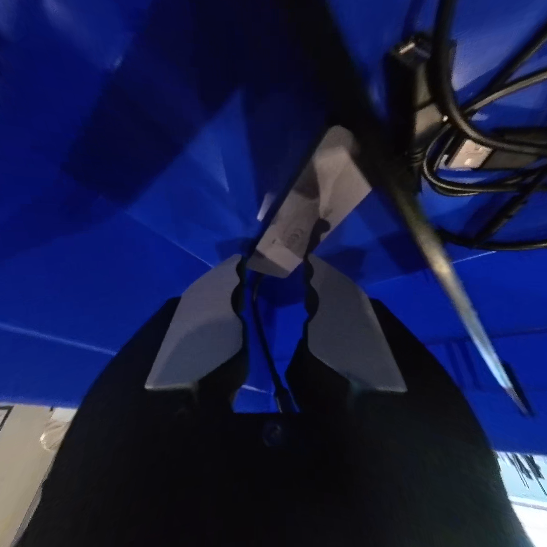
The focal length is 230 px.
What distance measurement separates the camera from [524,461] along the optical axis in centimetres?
264.2

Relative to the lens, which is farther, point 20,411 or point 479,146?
point 20,411

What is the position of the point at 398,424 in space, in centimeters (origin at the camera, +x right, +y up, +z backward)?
(3.0, -3.6, -5.4)

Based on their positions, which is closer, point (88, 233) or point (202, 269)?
point (88, 233)

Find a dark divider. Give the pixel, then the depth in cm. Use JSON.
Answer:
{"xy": [393, 165], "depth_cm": 8.8}

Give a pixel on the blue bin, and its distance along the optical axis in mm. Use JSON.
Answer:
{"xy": [118, 266], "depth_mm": 131}

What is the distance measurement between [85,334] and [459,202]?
0.646ft

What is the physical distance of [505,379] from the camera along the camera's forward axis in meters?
0.109

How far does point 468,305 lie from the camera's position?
95 millimetres

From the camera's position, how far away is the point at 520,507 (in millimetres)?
3146

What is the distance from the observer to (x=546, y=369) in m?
0.109

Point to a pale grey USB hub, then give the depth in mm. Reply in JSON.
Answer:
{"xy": [319, 201], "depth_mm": 116}

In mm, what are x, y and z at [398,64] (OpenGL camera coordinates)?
(36, 60, -66)

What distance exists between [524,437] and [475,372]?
29 millimetres

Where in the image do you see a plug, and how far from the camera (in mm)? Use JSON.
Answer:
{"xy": [470, 157], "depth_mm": 90}

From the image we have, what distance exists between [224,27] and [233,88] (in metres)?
0.015

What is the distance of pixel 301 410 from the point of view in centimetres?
13.7

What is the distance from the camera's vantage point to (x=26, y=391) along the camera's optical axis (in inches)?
3.69

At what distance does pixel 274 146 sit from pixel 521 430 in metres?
0.172

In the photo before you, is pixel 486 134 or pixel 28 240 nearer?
pixel 486 134

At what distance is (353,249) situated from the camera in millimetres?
152
